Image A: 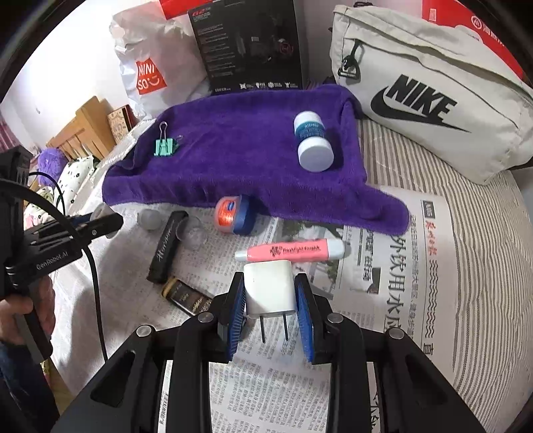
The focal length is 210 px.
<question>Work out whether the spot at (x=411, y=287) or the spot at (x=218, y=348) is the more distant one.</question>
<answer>The spot at (x=411, y=287)</answer>
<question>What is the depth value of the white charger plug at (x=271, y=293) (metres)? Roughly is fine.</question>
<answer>0.10 m</answer>
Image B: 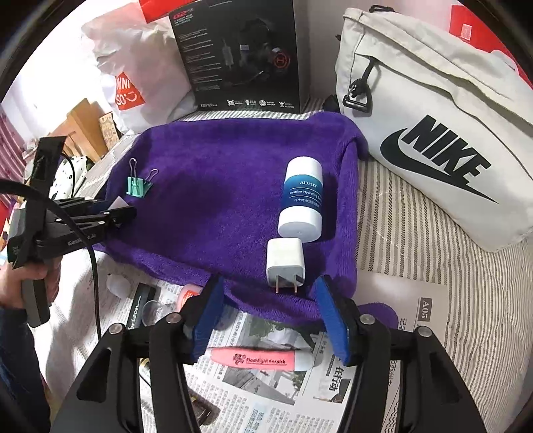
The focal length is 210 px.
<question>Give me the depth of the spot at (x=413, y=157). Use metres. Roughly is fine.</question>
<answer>0.17 m</answer>
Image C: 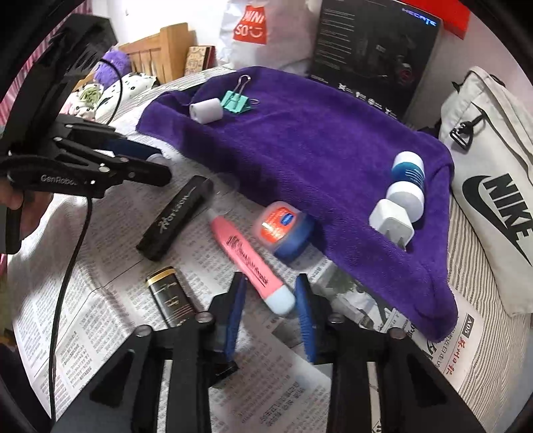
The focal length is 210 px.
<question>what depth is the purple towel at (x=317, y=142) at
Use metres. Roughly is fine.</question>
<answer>0.21 m</answer>
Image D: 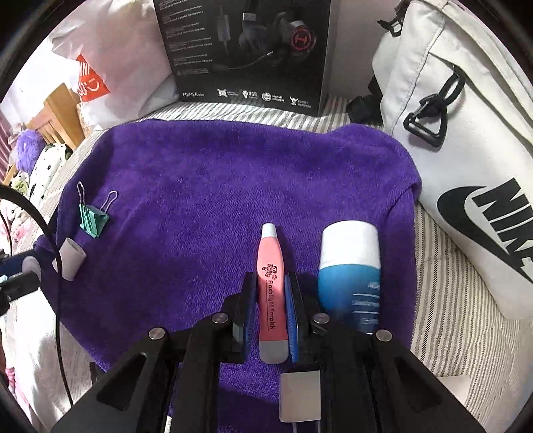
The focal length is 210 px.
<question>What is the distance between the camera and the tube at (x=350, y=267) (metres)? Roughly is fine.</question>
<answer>0.10 m</answer>
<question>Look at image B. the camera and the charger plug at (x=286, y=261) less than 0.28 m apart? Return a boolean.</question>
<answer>True</answer>
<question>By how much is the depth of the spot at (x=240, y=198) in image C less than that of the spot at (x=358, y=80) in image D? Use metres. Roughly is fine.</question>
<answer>0.06 m</answer>
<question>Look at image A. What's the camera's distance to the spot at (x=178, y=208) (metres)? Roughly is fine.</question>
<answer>0.22 m</answer>
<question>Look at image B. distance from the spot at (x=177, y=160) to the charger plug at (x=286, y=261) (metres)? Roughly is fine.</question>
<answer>0.23 m</answer>
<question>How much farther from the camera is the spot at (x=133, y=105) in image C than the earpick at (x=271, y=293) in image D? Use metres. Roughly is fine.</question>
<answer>0.16 m</answer>
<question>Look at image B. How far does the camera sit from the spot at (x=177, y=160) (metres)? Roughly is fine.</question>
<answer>0.27 m</answer>
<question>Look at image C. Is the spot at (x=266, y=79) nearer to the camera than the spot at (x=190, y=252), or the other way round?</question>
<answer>The spot at (x=190, y=252)</answer>
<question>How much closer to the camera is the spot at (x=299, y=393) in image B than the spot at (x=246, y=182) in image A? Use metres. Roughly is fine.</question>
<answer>0.05 m</answer>
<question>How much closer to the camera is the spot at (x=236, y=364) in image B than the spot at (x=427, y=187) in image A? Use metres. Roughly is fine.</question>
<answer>0.06 m</answer>
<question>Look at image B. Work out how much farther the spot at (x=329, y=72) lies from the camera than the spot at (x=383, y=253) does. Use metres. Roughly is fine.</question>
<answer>0.12 m</answer>
